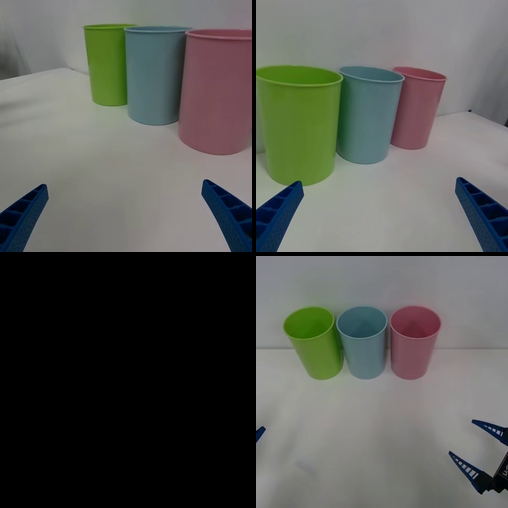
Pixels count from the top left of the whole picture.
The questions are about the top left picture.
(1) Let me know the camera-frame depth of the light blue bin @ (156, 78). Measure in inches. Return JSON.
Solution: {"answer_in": 18.5}
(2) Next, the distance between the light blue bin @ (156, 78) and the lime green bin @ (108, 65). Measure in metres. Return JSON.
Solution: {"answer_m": 0.169}
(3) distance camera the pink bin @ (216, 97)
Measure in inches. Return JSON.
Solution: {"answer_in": 14.4}
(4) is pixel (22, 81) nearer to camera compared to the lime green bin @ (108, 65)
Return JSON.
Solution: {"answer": false}
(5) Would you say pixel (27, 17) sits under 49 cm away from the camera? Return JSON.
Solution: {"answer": false}
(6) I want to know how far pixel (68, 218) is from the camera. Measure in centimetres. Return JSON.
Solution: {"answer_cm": 29.4}
